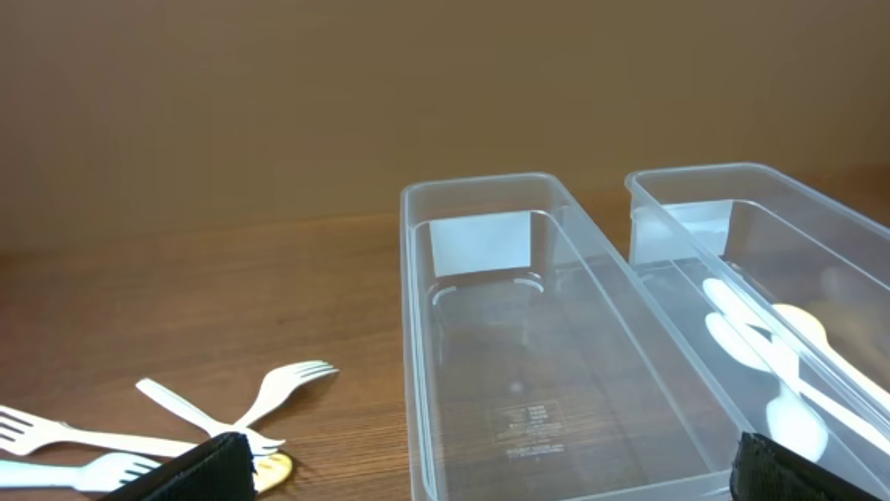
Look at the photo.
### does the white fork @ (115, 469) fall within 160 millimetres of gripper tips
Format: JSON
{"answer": false}

